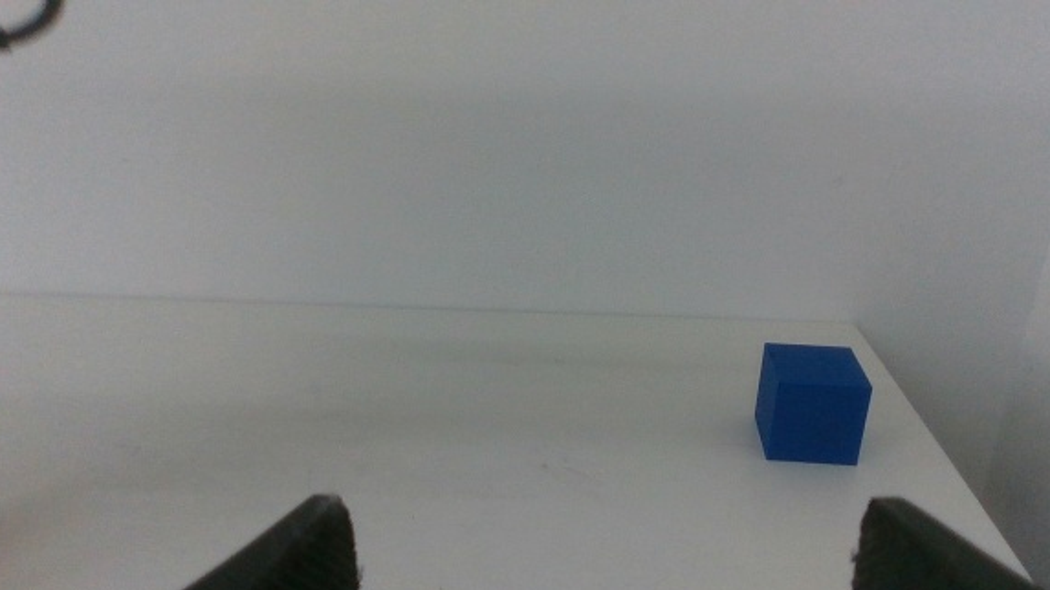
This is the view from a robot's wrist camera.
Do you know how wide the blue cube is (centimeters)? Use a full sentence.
In reality, the blue cube is 6.2cm wide.

